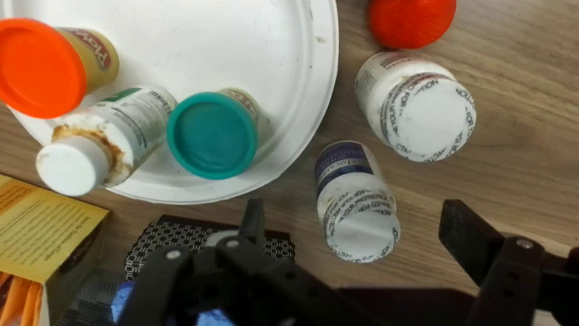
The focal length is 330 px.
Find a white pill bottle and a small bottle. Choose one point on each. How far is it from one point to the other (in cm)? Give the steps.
White pill bottle: pixel (356, 202), depth ≈ 17.3 cm
Small bottle: pixel (107, 136), depth ≈ 16.4 cm
Gap across the image ≈ 12.9 cm
Depth gap = 17.3 − 16.4 = 0.9 cm
Distance = √(gap across the image² + depth gap²) = √(12.9² + 0.9²) = 12.9 cm
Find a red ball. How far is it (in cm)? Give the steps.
Pixel: (409, 23)
Edge pixels: (368, 24), (450, 24)
Span in the image = 450 − 368 = 82 px
Real span ≈ 4.2 cm
Depth = focal length × real span / span in the image = 330 × 4.2 / 82 = 16.9 cm
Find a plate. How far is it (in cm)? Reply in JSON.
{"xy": [200, 45], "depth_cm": 21.7}
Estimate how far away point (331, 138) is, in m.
0.242
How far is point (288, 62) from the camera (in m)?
0.217
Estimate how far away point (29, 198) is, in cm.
25.1
